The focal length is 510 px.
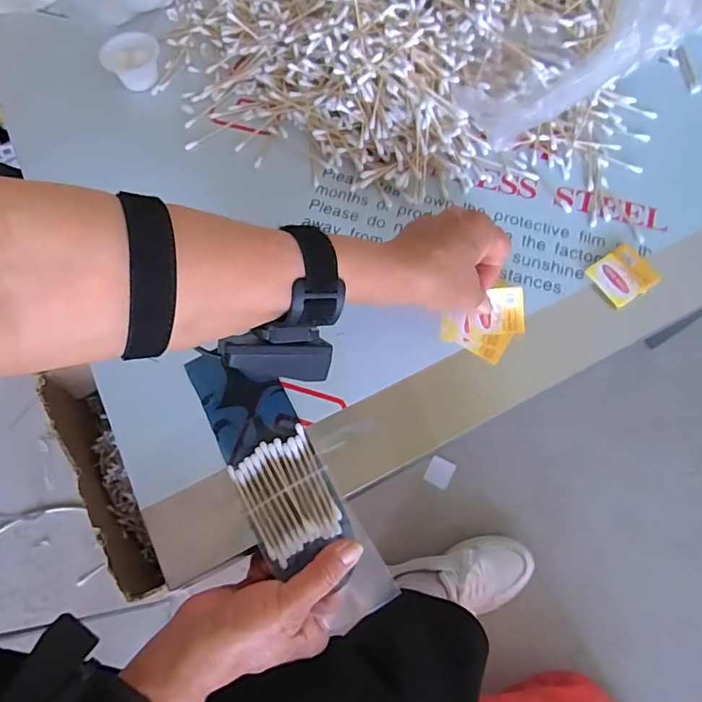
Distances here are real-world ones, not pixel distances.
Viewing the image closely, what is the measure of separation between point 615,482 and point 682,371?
22.7 centimetres

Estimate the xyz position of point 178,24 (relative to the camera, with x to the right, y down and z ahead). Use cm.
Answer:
(-17.7, -33.5, 52.1)

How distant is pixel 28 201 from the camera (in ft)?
0.68

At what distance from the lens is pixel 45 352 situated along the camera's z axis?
223 millimetres

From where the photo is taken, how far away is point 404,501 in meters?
0.77

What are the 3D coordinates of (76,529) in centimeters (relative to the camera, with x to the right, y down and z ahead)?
(-42.0, 27.3, 77.5)

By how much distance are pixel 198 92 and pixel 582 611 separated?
0.86 meters

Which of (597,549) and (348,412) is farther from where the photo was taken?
(597,549)

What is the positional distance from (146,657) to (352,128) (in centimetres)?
42.5

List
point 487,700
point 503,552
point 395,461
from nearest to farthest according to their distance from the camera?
point 395,461 < point 487,700 < point 503,552

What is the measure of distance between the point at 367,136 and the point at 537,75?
171 mm

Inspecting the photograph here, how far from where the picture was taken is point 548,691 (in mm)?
643

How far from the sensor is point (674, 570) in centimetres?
78.3

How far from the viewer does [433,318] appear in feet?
1.31

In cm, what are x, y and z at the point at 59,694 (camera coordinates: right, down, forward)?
(-15.6, 18.4, 27.1)

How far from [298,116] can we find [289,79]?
0.126 ft

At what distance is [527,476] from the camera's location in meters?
0.83

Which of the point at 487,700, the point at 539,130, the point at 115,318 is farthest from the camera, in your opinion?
the point at 487,700

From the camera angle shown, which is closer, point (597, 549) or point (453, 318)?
point (453, 318)

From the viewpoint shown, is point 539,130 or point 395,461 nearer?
point 395,461

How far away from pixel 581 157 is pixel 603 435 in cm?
54.2

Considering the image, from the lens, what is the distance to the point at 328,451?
0.37m

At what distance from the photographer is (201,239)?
25.2cm
